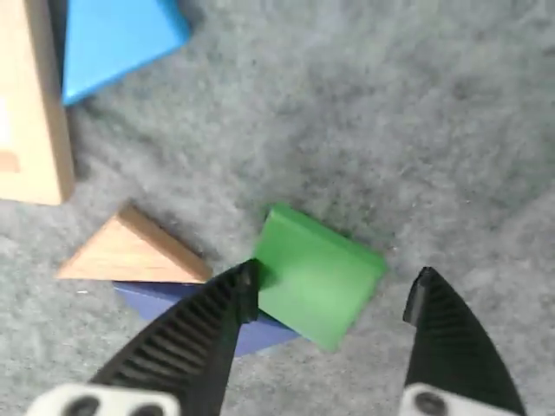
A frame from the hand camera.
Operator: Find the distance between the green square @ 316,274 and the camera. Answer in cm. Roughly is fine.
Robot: about 11 cm
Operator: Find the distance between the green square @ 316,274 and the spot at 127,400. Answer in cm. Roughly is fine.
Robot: about 6 cm
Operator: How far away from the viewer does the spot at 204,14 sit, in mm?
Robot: about 87 mm
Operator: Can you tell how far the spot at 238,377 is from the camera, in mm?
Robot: about 154 mm
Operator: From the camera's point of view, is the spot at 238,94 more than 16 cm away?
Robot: no
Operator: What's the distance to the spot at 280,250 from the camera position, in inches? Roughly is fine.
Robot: about 4 in
